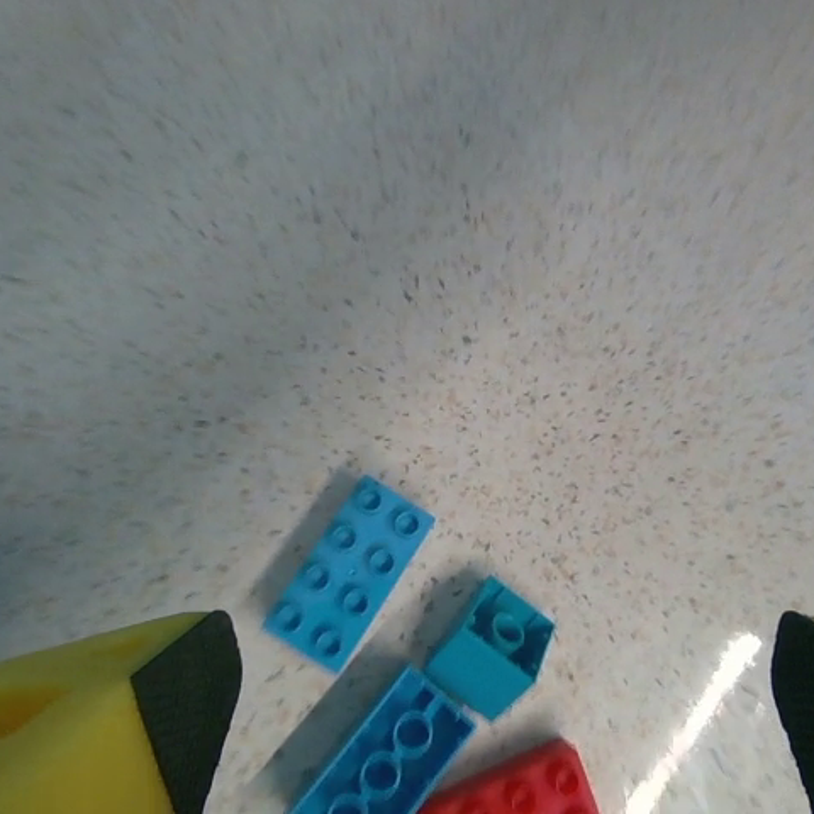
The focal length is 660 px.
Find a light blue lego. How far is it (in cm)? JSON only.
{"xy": [324, 611], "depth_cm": 22.8}
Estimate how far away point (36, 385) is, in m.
0.250
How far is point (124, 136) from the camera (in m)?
0.284
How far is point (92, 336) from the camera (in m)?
0.259
